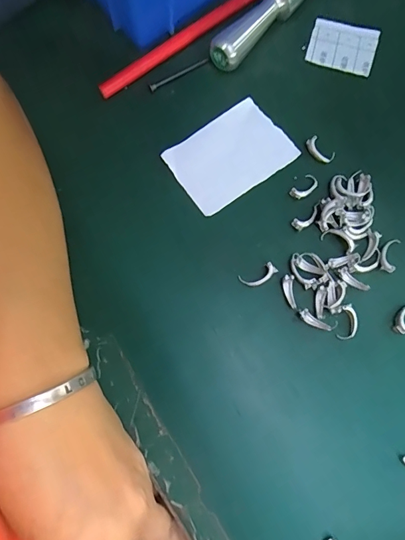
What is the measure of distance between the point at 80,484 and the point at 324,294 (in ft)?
0.539

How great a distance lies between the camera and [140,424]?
22.8cm

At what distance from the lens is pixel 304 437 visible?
22.9 centimetres

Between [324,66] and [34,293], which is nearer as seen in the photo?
[34,293]

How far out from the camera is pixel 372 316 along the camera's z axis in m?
0.240

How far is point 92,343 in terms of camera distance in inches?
9.30

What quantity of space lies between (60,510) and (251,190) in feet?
0.658

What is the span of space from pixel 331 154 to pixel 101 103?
15.6 centimetres

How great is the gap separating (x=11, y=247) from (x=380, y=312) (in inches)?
8.23

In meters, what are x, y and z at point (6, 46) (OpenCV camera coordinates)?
(-0.135, -0.155, 0.275)

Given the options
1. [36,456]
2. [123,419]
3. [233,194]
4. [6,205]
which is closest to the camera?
[36,456]

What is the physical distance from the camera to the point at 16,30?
0.281m

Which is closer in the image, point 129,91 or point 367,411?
point 367,411

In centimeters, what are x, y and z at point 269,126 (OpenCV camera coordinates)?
(4.5, -9.6, 26.6)

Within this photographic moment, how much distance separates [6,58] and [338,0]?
234mm

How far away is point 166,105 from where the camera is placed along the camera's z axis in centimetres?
26.6

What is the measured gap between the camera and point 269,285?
0.243 m

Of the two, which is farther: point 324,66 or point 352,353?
point 324,66

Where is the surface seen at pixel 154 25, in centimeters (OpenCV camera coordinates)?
(-3.1, -15.9, 25.8)

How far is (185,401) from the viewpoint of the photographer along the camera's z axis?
0.231 m

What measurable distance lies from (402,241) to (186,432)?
177mm

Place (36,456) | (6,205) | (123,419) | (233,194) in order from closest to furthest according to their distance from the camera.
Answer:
(36,456), (6,205), (123,419), (233,194)

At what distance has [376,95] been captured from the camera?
0.889 ft
